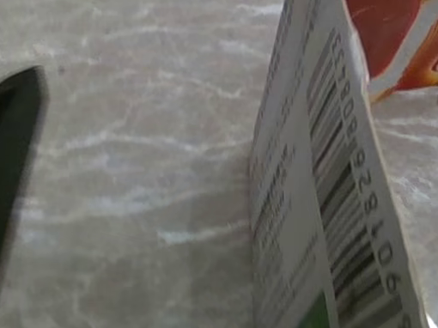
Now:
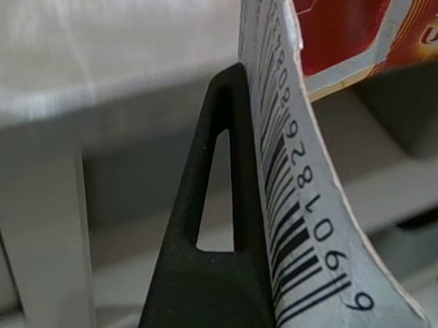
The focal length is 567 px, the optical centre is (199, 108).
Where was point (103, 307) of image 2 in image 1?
out of view
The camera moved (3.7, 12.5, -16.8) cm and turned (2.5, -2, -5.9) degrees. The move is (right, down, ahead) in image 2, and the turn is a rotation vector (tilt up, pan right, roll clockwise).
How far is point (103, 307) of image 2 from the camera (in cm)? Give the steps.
Match in image 1: out of view, so can't triangulate
Estimated depth ≈ 61.5 cm
